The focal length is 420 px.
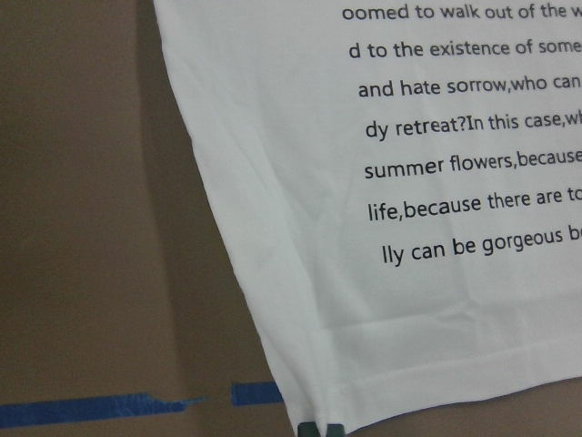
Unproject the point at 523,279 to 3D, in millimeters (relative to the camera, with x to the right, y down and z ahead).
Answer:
(127, 32, 231)

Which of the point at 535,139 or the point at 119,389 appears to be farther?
the point at 535,139

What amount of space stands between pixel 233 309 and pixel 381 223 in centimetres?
8.8

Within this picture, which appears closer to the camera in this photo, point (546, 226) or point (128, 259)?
point (128, 259)

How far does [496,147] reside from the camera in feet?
0.79

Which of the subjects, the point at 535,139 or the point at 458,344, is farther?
the point at 535,139

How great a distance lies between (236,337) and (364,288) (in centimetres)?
6.8

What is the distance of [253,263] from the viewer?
18.8 cm

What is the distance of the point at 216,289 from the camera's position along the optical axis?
20.3cm

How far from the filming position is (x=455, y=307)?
0.22 meters

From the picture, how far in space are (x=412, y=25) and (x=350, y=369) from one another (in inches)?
7.50

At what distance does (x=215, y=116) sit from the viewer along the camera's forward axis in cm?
21.1

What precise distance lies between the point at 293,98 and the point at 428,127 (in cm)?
7.7

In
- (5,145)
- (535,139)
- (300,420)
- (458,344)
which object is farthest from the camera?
(535,139)

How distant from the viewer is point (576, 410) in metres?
0.23

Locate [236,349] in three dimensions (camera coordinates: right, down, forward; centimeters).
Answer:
(-2.6, 6.1, 20.1)

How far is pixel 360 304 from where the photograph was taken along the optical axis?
8.47 inches

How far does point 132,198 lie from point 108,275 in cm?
3.8

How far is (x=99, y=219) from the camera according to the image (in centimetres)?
19.9

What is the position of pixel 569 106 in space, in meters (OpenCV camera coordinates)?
(0.166, -0.068, 0.251)

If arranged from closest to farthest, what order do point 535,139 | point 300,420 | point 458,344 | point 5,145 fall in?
1. point 300,420
2. point 5,145
3. point 458,344
4. point 535,139

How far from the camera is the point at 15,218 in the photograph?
0.19 metres

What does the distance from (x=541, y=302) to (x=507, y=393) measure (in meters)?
0.05
